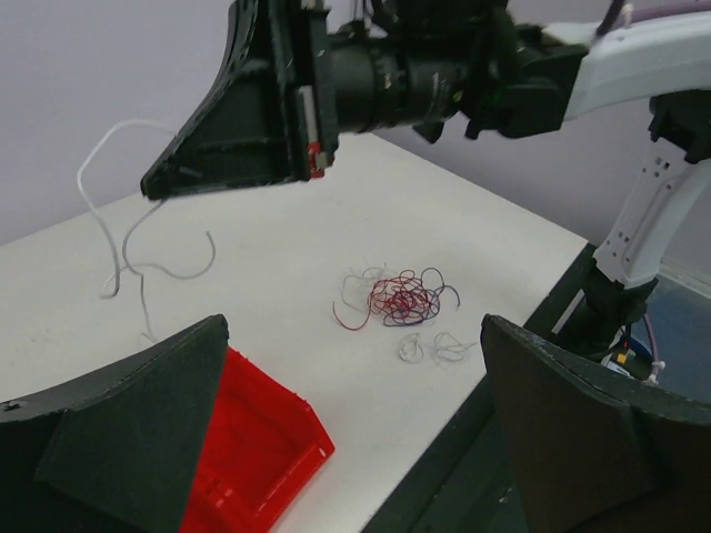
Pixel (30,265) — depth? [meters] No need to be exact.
0.67 m.
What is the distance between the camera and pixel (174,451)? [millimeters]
106 mm.
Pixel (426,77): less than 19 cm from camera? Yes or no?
No.
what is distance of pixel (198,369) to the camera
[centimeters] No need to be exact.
12 cm.
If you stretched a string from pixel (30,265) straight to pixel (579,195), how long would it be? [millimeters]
1000 mm.
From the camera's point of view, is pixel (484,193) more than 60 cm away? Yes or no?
Yes.
